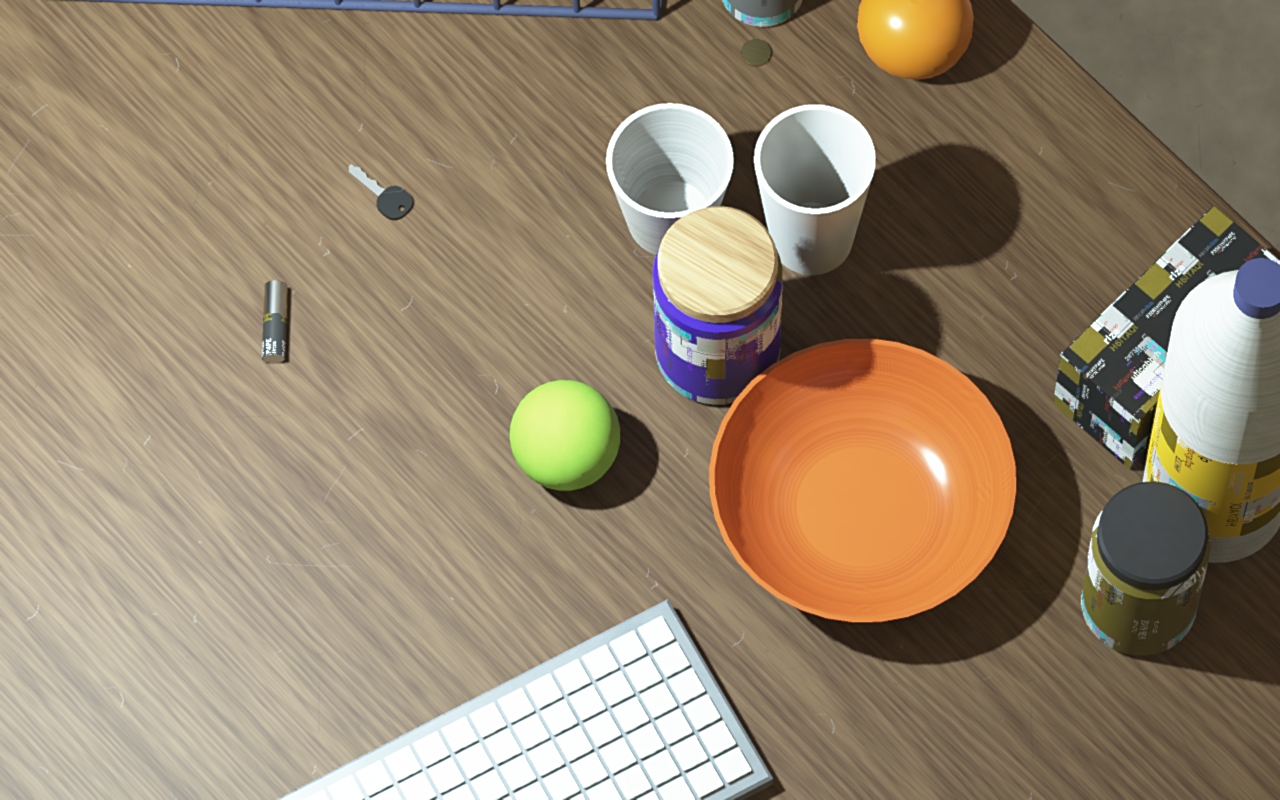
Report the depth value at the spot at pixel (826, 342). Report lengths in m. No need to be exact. Approximately 3.2 m.
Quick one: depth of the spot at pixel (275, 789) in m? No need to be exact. I'd estimate 3.2 m.
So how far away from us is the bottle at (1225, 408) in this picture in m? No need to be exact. Looks like 3.0 m.
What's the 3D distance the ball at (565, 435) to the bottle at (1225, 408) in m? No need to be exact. Roughly 0.4 m.
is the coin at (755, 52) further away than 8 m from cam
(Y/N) N
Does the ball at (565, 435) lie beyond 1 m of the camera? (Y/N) Y
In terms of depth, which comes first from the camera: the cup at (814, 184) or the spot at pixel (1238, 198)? The cup at (814, 184) is nearer the lens.
